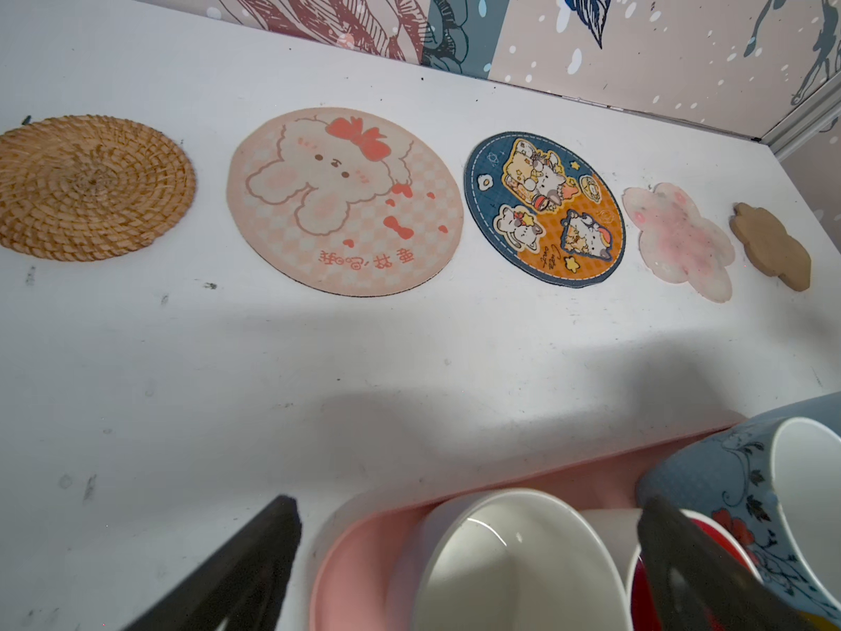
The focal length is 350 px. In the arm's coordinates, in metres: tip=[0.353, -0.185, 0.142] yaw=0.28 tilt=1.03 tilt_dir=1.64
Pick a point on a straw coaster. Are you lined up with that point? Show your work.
Straw coaster: pixel (78, 187)
Spot straight below the gripper: (393, 517)
Error right in the picture ≈ -0.209 m
Error up in the picture ≈ 0.165 m
Picture right, in the arm's axes = (cos(yaw), sin(yaw)) = (cos(0.28), sin(0.28)) = (0.961, 0.276)
Picture up, in the arm's axes = (-sin(yaw), cos(yaw)) = (-0.276, 0.961)
Move = error right × picture right + error up × picture up = -0.209 × (0.961, 0.276) + 0.165 × (-0.276, 0.961) = (-0.246, 0.101) m
Goal = tip + move = (0.353, -0.185) + (-0.246, 0.101) = (0.107, -0.084) m
Distance to move = √((-0.246)² + 0.101²) = 0.266 m
Lined up (within 0.02 m)? 0.266 ≥ 0.02, so no
